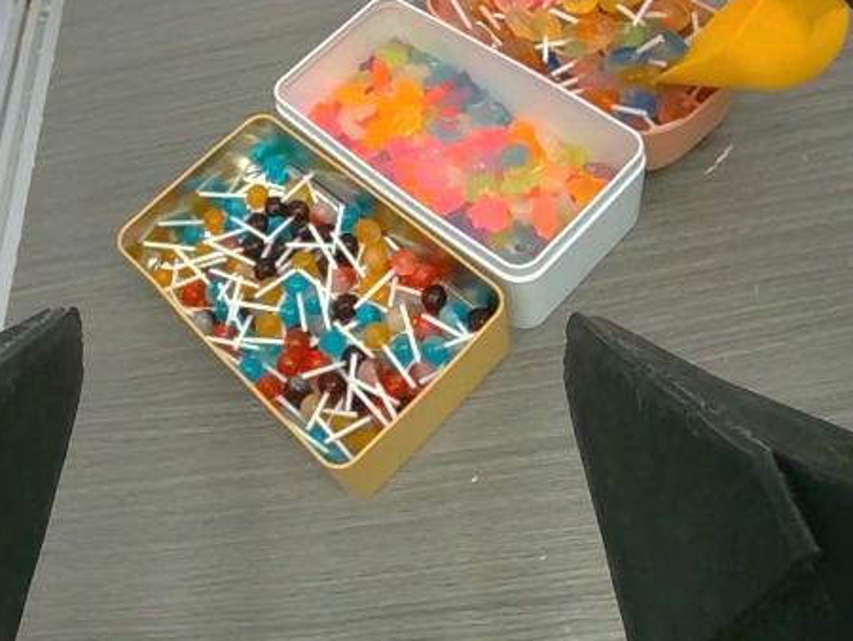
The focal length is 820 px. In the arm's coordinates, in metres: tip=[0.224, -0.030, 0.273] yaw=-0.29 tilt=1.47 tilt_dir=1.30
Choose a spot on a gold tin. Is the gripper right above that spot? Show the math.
Gold tin: at (378, 461)
Spot straight below the gripper: (457, 594)
Gap right in the picture: about -0.028 m
Gap up in the picture: about 0.052 m
Picture right, in the arm's axes = (cos(yaw), sin(yaw)) = (cos(-0.29), sin(-0.29)) = (0.958, -0.286)
Picture up, in the arm's axes = (-sin(yaw), cos(yaw)) = (0.286, 0.958)
Move = gap right * picture right + gap up * picture up = -0.028 * (0.958, -0.286) + 0.052 * (0.286, 0.958) = (-0.012, 0.058) m
New position = tip + move = (0.224, -0.030) + (-0.012, 0.058) = (0.212, 0.028) m
Distance to move = sqrt((-0.012)^2 + 0.058^2) = 0.059 m
Lined up (within 0.02 m)? 0.059 >= 0.02, so no
